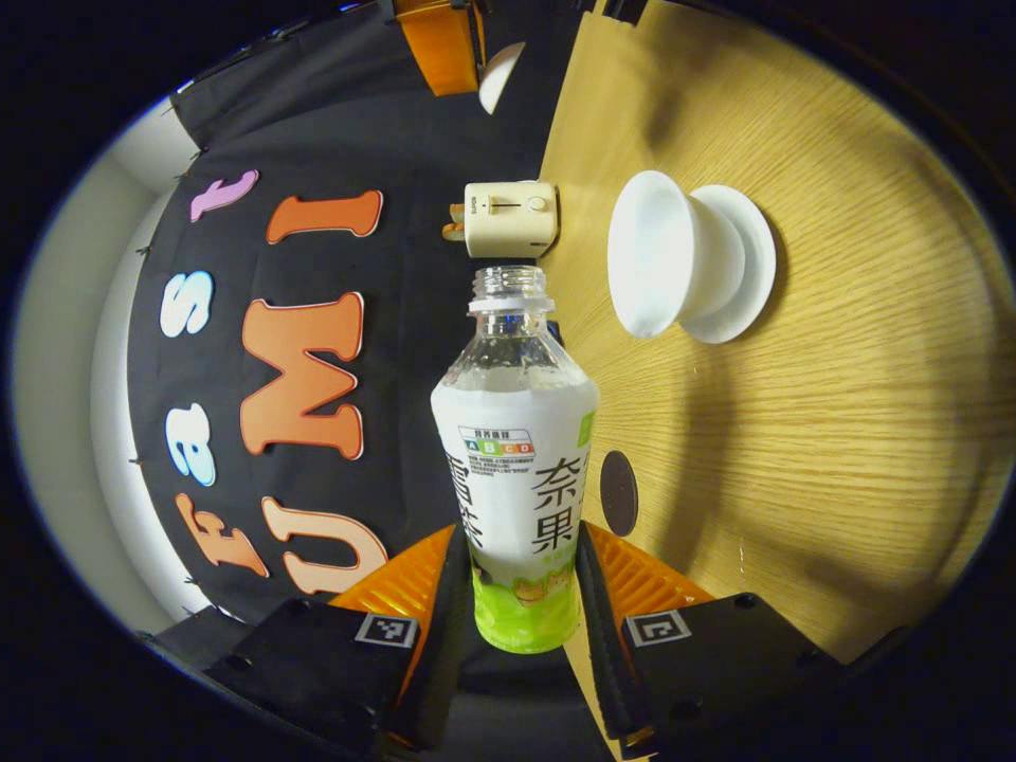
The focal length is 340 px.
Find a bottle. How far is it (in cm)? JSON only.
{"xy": [513, 395], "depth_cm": 8.8}
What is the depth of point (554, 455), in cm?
9.4
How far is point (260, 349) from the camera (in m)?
0.569
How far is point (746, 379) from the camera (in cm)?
13.5
